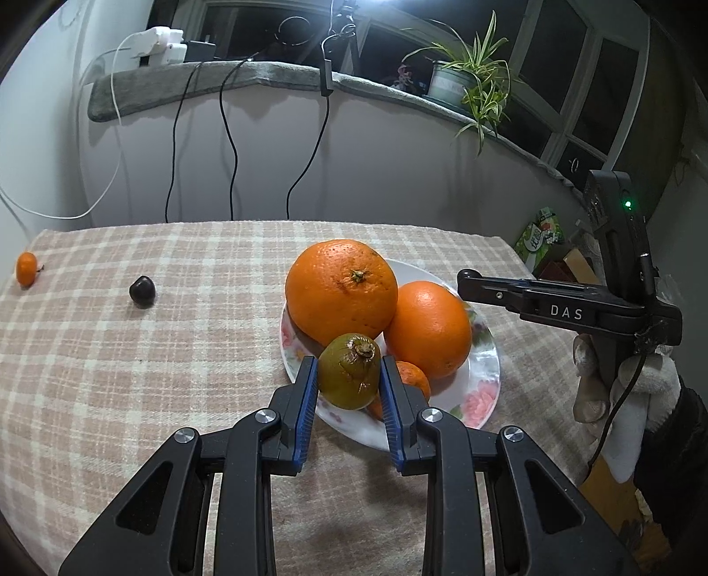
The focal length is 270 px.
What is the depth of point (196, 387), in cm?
15.9
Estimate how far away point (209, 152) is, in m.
0.378
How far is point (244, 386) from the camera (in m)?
0.172
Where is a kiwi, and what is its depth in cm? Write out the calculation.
Position in the image: (350, 364)
Edges: (346, 409), (350, 333)
Span in the image = √((350 - 346)² + (409 - 333)²) = 76 px
Physical span ≈ 3.4 cm
Depth = focal length × physical span / span in the image = 270 × 3.4 / 76 = 12.1 cm
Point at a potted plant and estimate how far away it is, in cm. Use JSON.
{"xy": [475, 95], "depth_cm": 36.1}
